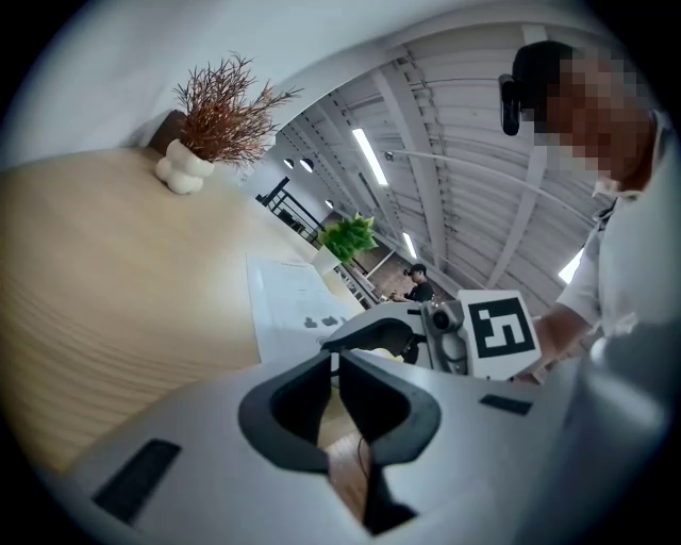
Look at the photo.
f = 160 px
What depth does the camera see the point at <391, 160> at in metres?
~2.10 m
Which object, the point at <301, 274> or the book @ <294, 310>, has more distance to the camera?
the point at <301, 274>
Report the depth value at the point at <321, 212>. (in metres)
~5.19 m
